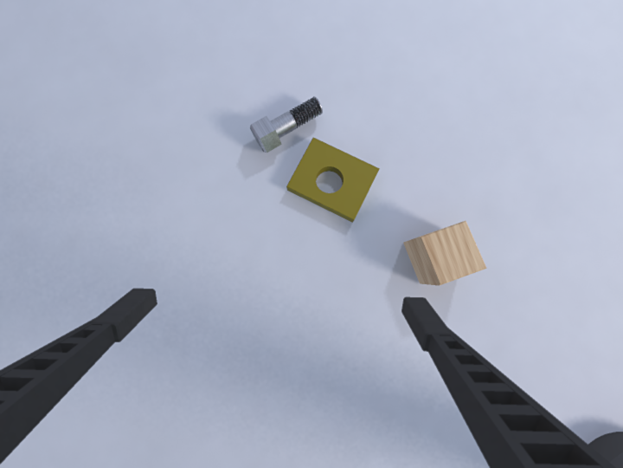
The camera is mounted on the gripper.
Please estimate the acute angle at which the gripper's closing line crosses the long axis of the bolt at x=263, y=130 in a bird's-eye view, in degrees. 33 deg
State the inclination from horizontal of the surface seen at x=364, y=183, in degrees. 0 deg
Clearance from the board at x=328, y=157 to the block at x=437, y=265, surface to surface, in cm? 5 cm
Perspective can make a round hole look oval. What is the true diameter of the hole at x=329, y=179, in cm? 2 cm
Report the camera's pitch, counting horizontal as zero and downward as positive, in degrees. 82 deg
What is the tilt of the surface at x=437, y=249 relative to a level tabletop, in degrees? 0 deg
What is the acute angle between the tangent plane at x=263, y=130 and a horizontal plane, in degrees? 1 deg
